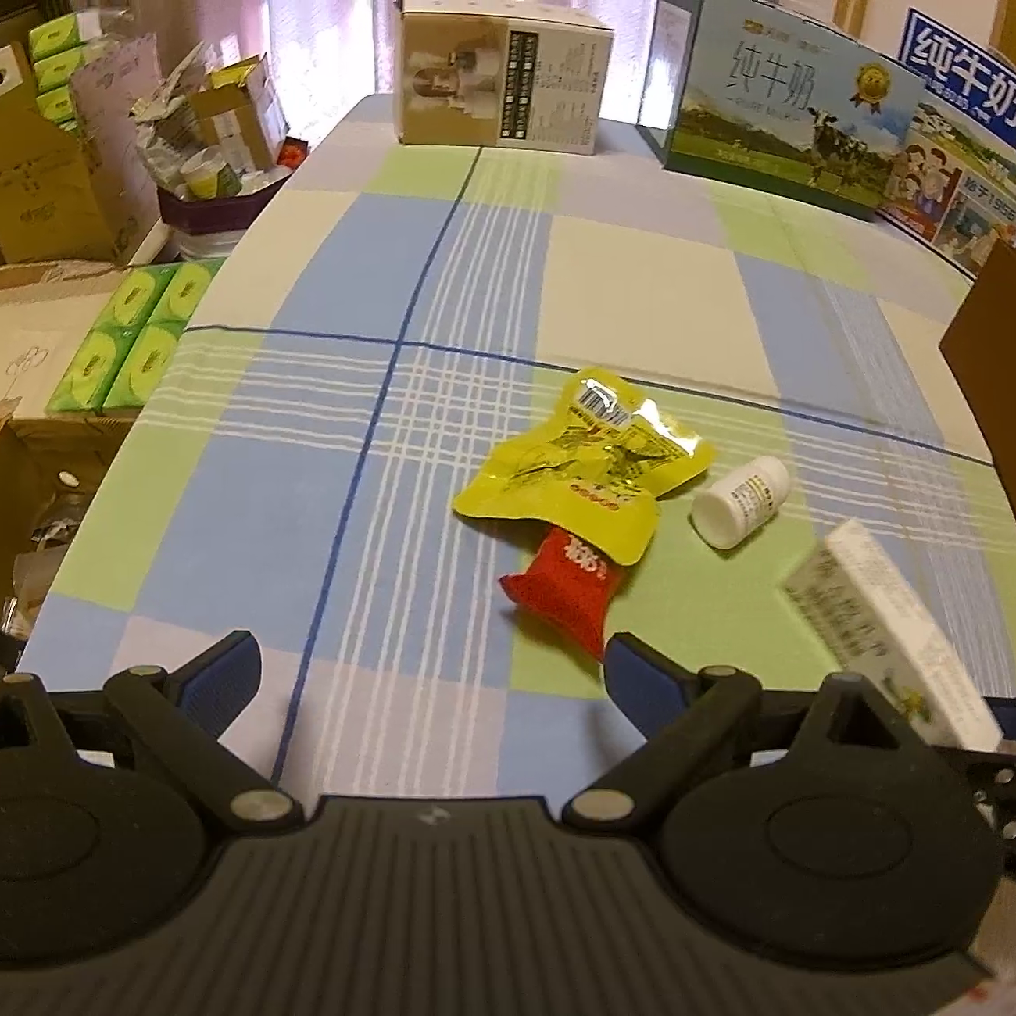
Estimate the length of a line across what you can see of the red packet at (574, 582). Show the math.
Actual span ≈ 3.1 cm
Edge pixels: (547, 623), (597, 550)
Span in pixels = √((597 - 547)² + (623 - 550)²) = 88 px
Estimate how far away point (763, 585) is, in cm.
21.7
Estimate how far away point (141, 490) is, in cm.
23.7
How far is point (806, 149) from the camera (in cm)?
40.6
